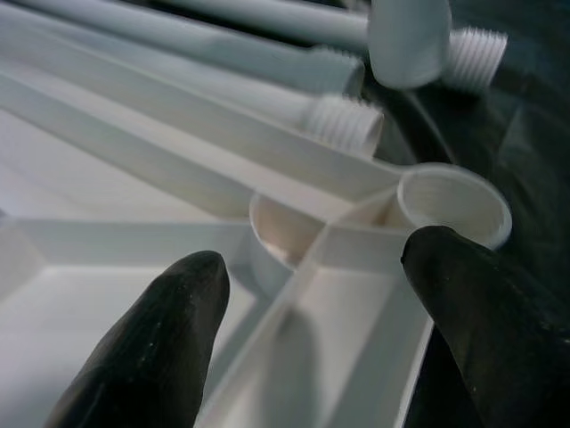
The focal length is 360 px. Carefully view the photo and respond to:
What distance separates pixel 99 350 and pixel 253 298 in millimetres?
93

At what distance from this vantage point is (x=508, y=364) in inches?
2.45

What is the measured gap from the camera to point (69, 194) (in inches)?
7.15

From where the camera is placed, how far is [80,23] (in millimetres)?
277

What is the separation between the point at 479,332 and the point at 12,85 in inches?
10.21

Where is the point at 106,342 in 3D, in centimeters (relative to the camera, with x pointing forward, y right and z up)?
(6.3, -3.2, -2.2)

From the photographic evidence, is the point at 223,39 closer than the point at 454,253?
No

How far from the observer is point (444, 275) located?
8.4 cm

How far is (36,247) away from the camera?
0.524ft

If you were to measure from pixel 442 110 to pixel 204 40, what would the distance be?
0.598 ft

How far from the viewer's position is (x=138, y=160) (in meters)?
0.188

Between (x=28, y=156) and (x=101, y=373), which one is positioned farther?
(x=28, y=156)

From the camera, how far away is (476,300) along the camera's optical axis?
73 mm

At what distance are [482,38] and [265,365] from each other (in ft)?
0.928

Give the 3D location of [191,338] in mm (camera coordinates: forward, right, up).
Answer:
(72, -19, -24)

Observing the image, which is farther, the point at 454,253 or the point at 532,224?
the point at 532,224

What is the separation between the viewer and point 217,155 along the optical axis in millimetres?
206
